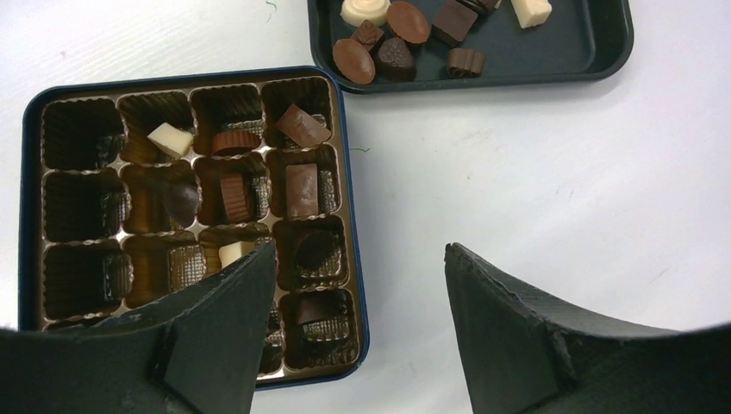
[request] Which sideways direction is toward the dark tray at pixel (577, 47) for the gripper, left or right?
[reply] right
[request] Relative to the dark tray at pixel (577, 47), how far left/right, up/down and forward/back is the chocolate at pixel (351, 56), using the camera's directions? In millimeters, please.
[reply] left: 180 mm, down: 20 mm and back: 29 mm
